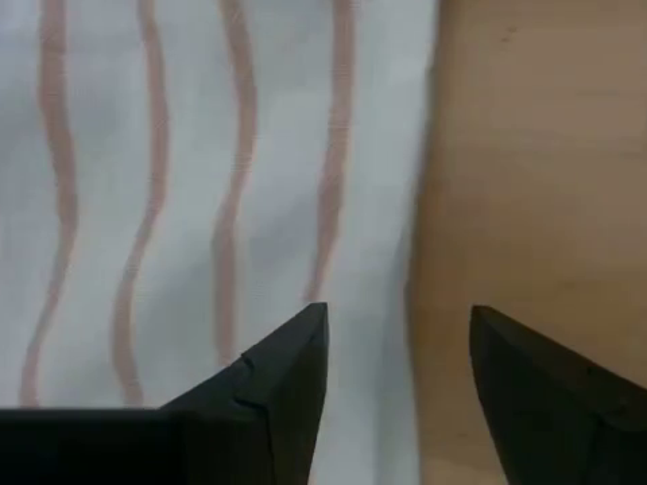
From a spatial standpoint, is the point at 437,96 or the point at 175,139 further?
the point at 175,139

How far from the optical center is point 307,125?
144 mm

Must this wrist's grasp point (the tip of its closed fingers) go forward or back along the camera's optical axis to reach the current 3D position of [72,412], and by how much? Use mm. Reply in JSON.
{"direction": "back", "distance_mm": 71}

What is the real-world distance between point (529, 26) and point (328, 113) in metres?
0.07

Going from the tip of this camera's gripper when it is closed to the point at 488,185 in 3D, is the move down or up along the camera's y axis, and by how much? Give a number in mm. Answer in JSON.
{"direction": "up", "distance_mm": 36}

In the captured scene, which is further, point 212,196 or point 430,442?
point 212,196

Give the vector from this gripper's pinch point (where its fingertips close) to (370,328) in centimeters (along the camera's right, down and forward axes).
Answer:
(-0.5, 0.9, 3.1)

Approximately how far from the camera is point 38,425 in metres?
0.04

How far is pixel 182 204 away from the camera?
163 millimetres

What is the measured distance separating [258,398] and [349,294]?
81 mm

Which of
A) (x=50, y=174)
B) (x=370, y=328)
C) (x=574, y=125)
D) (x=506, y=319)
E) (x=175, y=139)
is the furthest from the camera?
(x=50, y=174)

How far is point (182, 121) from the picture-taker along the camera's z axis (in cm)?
16.2

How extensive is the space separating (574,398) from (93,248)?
0.18 m

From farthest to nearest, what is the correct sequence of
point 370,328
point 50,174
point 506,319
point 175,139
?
point 50,174
point 175,139
point 370,328
point 506,319

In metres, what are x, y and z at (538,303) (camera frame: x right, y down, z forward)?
(0.063, 0.018, 0.122)

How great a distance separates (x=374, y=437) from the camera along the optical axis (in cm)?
14.1

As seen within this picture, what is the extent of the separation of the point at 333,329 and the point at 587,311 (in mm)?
76

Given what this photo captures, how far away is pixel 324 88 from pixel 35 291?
0.494 ft

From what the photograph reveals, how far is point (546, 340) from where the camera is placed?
81mm

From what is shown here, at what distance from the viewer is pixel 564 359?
2.85 inches

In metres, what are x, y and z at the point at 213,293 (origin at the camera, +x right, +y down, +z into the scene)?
(-0.039, 0.018, 0.159)

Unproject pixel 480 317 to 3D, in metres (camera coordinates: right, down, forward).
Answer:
(0.036, 0.017, 0.096)

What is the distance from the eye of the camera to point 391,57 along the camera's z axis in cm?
13.3

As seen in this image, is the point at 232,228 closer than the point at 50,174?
Yes

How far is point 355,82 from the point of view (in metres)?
0.14

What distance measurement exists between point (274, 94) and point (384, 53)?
0.04 meters

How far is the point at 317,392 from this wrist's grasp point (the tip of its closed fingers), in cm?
3.0
